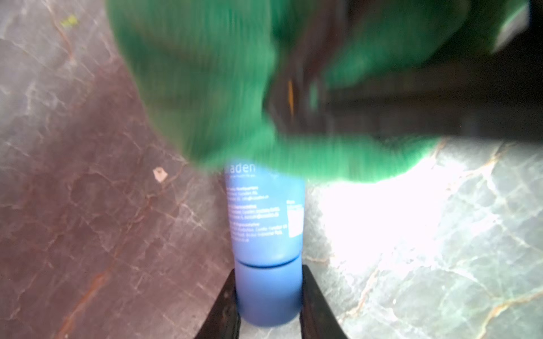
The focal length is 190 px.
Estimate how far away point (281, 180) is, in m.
0.072
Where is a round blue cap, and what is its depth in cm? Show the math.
Position in the image: (268, 288)
Edges: (236, 294), (301, 289)
Span in the image = √((301 − 236)² + (294 − 289)²) = 65 px
Physical span ≈ 2.5 cm
Depth = focal length × physical span ÷ span in the image = 190 × 2.5 ÷ 65 = 7.3 cm
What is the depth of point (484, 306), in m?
0.095
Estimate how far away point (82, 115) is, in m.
0.098
